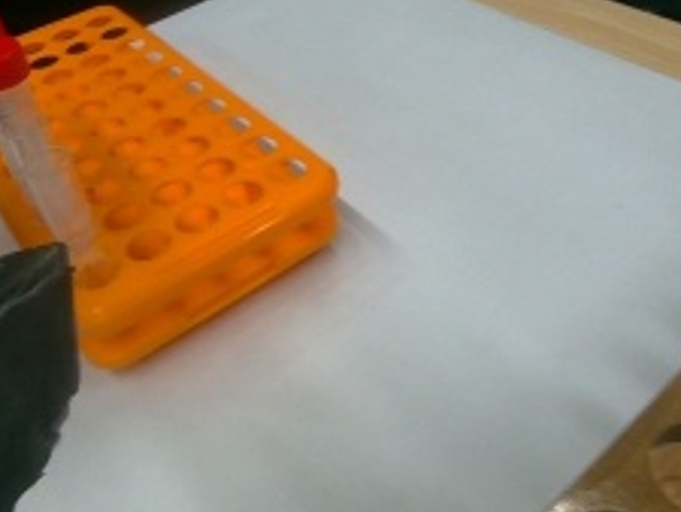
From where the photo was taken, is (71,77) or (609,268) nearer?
(609,268)

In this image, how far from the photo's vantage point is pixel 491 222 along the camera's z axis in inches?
12.54

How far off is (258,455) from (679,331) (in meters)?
0.173

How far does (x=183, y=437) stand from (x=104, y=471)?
3.1cm

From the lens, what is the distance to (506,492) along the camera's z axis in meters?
0.229

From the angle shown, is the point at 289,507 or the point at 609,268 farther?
the point at 609,268

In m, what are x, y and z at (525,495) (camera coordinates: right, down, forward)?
(0.062, 0.081, 0.228)

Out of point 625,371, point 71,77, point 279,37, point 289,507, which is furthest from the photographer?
point 279,37

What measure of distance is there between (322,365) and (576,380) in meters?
0.099

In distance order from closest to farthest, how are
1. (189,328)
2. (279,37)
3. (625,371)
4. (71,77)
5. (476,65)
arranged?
1. (625,371)
2. (189,328)
3. (71,77)
4. (476,65)
5. (279,37)

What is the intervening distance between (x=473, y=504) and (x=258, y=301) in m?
0.124

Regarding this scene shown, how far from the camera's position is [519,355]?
26.6 cm

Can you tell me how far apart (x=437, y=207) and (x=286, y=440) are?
0.142m

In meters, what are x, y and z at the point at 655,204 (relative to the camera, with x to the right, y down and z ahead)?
(0.150, -0.025, 0.318)

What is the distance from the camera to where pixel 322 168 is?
0.923ft

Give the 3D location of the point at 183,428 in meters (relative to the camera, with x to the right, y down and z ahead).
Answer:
(-0.061, 0.067, 0.255)

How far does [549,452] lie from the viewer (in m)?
0.238

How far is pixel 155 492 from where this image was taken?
238 millimetres

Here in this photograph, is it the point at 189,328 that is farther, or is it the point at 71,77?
the point at 71,77

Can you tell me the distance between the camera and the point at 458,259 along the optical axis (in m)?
0.304

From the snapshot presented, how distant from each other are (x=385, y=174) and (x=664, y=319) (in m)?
0.149

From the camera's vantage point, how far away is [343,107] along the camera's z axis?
0.396 metres

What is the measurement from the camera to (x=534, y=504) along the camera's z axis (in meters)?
0.226
